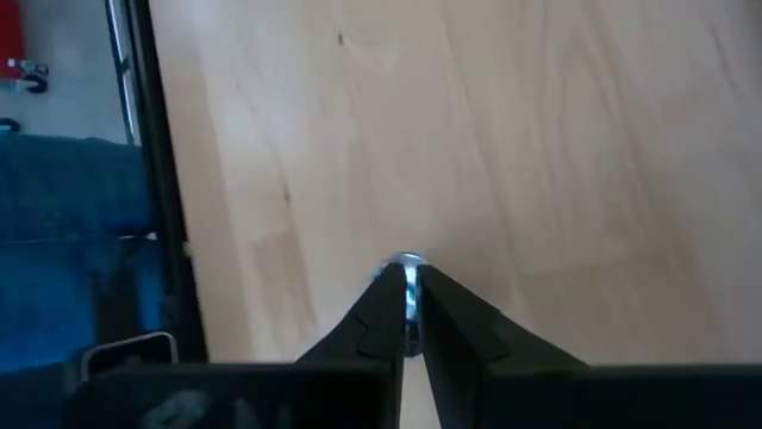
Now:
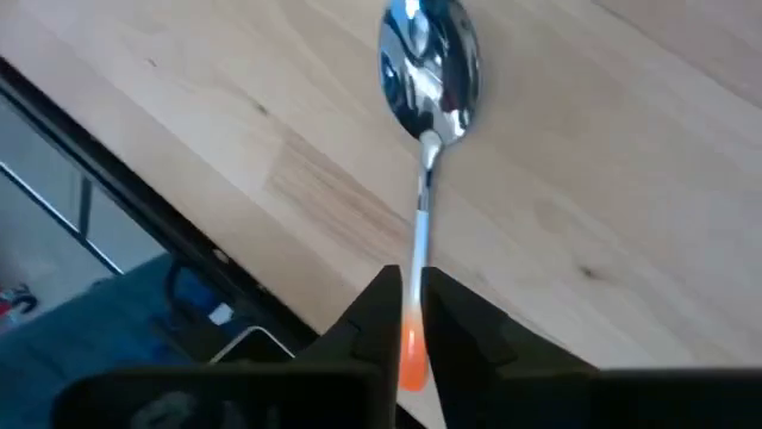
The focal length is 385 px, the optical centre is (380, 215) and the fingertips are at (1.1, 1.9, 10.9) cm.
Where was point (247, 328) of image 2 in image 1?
[159, 326]
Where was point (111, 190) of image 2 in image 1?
[147, 139]
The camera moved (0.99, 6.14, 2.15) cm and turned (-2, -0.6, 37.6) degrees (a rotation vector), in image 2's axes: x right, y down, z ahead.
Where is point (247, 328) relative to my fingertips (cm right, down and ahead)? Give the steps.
In image 1: (159, 326)
Lens distortion: small
Without the rotation = (159, 326) rotated by (2, 0.6, -37.6) degrees = (274, 420)
Shift in y = 420 - 328 = 92 px
Pixels from centre = 420 - 215 = 205 px
Depth = (focal length × move down - pixels from centre × move ahead) / shift = (385 × 6.14 - 205 × 2.15) / 92 = (2363.9 - 440.75) / 92 = 1923.15 / 92 = 20.9 cm
Right of the camera = (x - centre x) × depth / focal length = (247 - 380) × 20.9 / 385 = -7.2 cm
Down from the camera = (y - centre y) × depth / focal length = (328 - 215) × 20.9 / 385 = 6.1 cm
Offset = (right, down, depth) - fingertips = (-7.2, 6.1, 20.9) - (1.1, 1.9, 10.9) = (-8.3, 4.2, 10.0) cm
Is that point where the fingertips would close? no
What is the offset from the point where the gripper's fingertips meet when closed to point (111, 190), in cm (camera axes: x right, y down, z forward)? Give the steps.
In image 1: (147, 139)
Lens distortion: small
Without the rotation = (147, 139) rotated by (2, 0.6, -37.6) degrees = (150, 283)
Shift in y = 283 - 190 = 93 px
Pixels from centre = 283 - 215 = 68 px
Depth = (focal length × move down - pixels from centre × move ahead) / shift = (385 × 6.14 - 68 × 2.15) / 93 = (2363.9 - 146.2) / 93 = 2217.7 / 93 = 23.8 cm
Right of the camera ≈ -16.9 cm
Down from the camera ≈ -1.6 cm
Offset = (right, down, depth) - fingertips = (-16.9, -1.6, 23.8) - (1.1, 1.9, 10.9) = (-18.0, -3.5, 12.9) cm
Is that point where the fingertips would close? no
